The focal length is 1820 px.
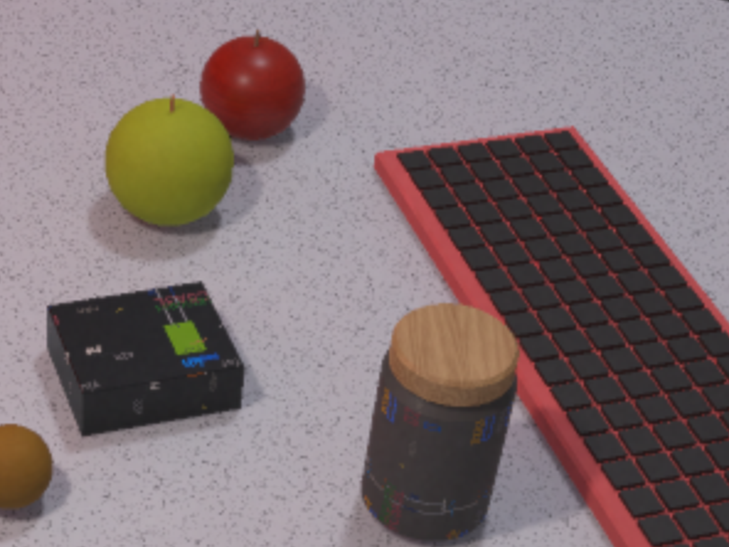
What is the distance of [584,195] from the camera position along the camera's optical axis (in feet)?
3.49

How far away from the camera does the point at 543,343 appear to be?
3.133ft

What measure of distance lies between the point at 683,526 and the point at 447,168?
0.29m

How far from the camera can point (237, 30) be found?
1196 mm

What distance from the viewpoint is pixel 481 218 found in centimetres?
103.5

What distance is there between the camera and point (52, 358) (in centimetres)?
91.9

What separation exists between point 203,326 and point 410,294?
138 millimetres

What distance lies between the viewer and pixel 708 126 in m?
1.17

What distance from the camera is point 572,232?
3.402ft

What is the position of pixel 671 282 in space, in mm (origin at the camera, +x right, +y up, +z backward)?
(166, -5, -1009)

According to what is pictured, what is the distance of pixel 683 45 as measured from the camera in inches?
48.91

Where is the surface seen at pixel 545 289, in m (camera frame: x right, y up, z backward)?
(0.097, -0.009, -0.991)

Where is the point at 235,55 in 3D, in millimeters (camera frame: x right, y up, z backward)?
(-76, 127, -1067)

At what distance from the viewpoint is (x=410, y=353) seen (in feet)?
2.64
